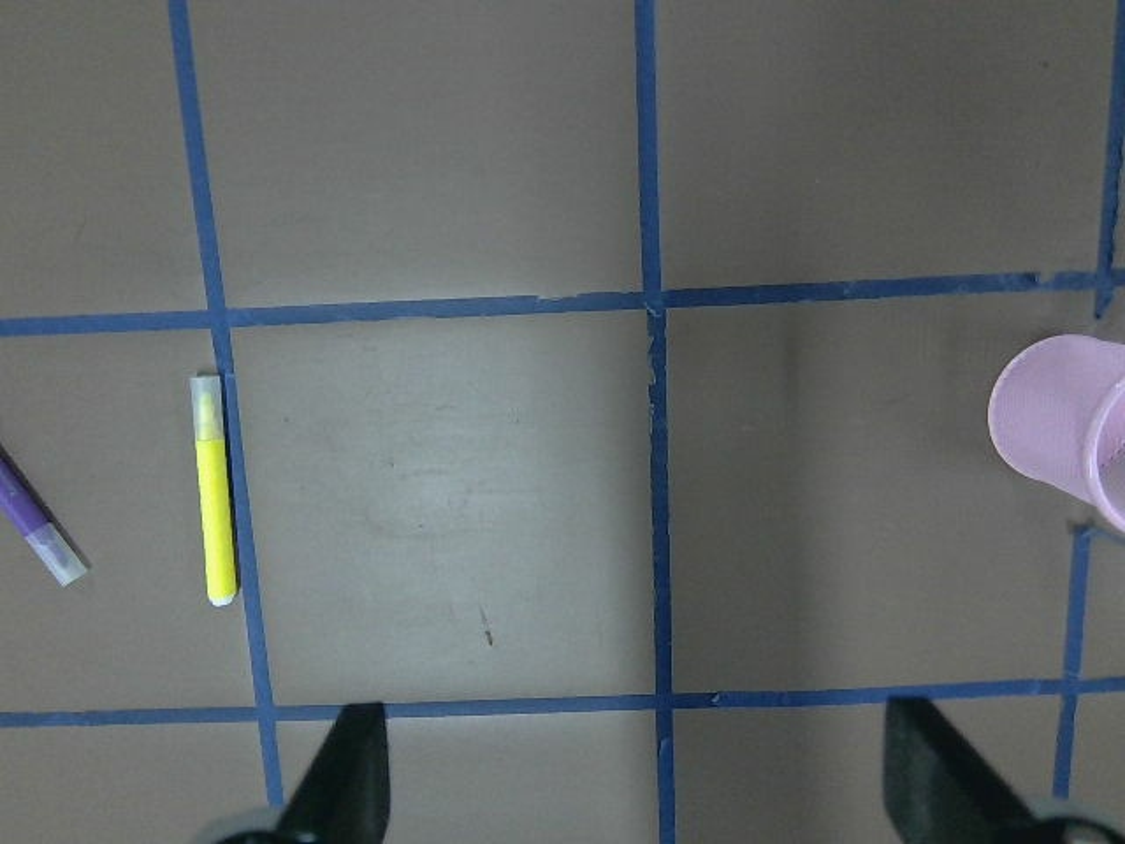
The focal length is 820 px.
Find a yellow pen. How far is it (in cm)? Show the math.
Location: (220, 572)
Endpoints: (205, 376), (223, 605)
Size in the image = √((223 - 205)² + (605 - 376)²) = 230 px
Physical size ≈ 13.3 cm
Depth = focal length · physical size / size in the image = 820 · 13.3 / 230 = 47.4 cm
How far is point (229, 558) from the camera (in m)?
0.470
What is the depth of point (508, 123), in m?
0.430
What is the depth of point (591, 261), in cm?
44.3
